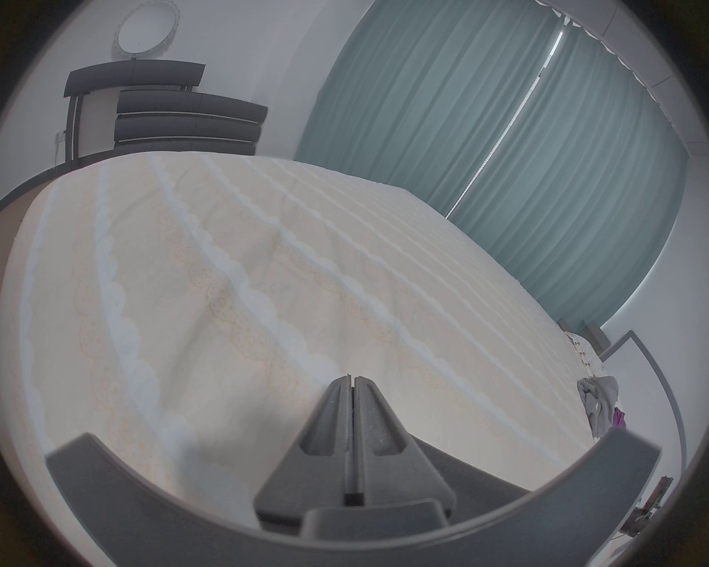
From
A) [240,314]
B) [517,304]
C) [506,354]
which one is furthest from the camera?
[517,304]

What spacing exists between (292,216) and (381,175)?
1.51 metres

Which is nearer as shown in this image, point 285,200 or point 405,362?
point 405,362

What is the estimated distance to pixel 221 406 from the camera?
0.07 meters

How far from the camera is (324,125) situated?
1.51 meters

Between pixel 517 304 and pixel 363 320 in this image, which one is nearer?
pixel 363 320

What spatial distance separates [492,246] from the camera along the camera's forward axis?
3.939 ft

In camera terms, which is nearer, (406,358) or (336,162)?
(406,358)

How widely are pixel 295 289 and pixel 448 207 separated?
1475mm

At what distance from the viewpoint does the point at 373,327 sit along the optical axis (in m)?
0.15

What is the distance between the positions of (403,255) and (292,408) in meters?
0.24

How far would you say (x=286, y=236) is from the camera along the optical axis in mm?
178

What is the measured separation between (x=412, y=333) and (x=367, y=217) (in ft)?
0.77

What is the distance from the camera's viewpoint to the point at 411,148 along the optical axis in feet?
4.07

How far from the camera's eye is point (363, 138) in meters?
1.39

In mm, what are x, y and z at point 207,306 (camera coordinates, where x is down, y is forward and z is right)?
(13, 94, -84)

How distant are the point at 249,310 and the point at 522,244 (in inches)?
64.16

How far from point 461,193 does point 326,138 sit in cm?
133.9

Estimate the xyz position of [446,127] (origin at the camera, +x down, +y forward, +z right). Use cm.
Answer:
(-112.2, 104.5, 66.1)

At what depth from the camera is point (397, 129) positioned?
4.019ft

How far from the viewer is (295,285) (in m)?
0.14

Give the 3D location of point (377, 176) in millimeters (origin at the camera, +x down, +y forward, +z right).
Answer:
(-904, 1466, 193)

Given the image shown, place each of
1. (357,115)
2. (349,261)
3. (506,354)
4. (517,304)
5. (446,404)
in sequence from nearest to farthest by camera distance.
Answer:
1. (446,404)
2. (349,261)
3. (506,354)
4. (517,304)
5. (357,115)
